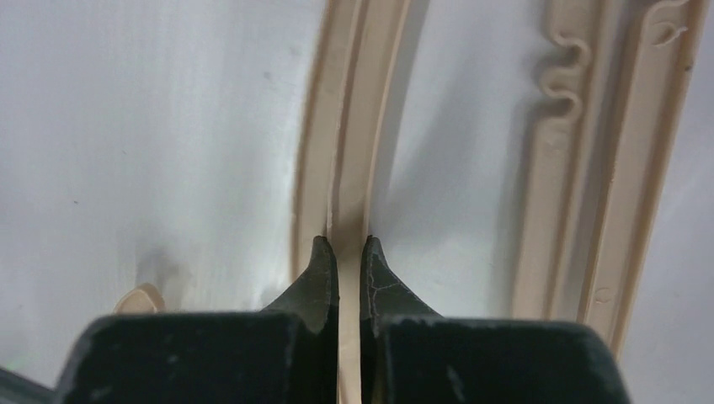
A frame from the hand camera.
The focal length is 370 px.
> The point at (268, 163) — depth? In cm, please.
14.9
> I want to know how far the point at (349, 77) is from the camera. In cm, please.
12.6
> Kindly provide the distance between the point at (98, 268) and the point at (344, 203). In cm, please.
15.0
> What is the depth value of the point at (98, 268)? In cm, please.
19.8
